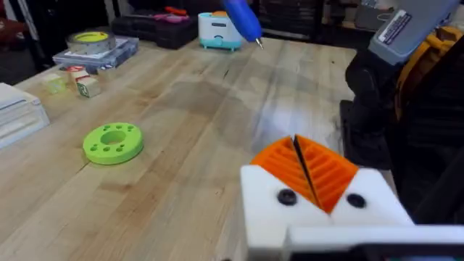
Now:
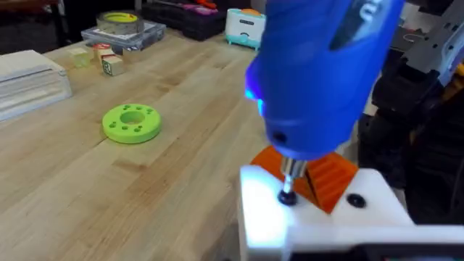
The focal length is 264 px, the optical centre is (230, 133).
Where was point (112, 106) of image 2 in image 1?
[92, 129]
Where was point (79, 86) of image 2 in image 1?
[56, 113]
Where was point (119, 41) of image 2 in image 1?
[92, 61]
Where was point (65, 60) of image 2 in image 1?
[39, 88]
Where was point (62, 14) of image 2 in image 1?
[35, 39]
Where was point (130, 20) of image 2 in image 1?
[101, 38]
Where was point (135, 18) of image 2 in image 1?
[106, 35]
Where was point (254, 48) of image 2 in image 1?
[231, 49]
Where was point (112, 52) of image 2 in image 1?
[86, 73]
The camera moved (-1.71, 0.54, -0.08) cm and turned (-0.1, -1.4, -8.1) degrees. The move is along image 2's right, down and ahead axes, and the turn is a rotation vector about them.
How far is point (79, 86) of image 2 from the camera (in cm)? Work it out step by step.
Same point in image 1: (56, 113)
Lens distortion: small
Corrected for the turn = (56, 113) rotated by (0.1, 1.4, 8.1) degrees = (70, 89)
Shift in x = 70 - 79 = -9 px, too small to triangulate
Depth by eye: about 50.9 cm
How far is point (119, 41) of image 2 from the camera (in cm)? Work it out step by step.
Same point in image 1: (92, 61)
Lens distortion: small
Corrected for the turn = (92, 61) rotated by (0.1, 1.4, 8.1) degrees = (111, 43)
Shift in x = 111 - 119 = -8 px, too small to triangulate
Depth by eye: about 62.6 cm
